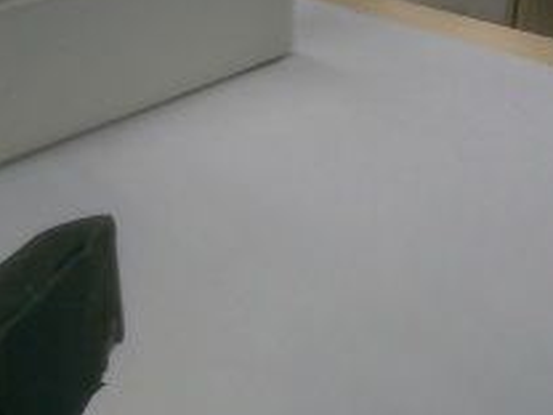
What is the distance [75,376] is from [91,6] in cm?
31.9

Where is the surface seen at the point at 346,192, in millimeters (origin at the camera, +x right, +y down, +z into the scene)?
(39, -8, 317)

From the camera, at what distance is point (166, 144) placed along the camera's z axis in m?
0.376

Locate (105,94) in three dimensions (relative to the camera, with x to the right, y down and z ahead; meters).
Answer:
(-0.112, -0.075, 0.385)

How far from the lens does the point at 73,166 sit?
364mm

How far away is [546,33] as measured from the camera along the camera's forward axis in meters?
1.799

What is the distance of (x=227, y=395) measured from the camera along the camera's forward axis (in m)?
0.222

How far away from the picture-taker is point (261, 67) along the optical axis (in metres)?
0.457

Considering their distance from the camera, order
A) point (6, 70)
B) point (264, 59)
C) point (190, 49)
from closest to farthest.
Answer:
point (6, 70) → point (190, 49) → point (264, 59)

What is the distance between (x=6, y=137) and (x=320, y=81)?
0.216 meters

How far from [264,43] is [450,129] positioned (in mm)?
165

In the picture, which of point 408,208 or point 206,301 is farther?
point 408,208

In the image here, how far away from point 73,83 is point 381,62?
22.6 centimetres

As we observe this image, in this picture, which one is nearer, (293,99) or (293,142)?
(293,142)

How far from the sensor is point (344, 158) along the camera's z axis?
13.55 inches

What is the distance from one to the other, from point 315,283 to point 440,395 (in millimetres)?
76

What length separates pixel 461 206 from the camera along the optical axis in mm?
298

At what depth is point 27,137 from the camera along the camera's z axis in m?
0.369

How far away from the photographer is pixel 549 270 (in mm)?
256

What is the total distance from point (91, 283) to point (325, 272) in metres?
0.191

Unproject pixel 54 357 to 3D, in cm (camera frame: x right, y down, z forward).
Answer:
(-2.9, 1.9, 7.6)

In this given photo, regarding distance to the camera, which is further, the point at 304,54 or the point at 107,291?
the point at 304,54

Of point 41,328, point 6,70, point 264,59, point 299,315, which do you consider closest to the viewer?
point 41,328
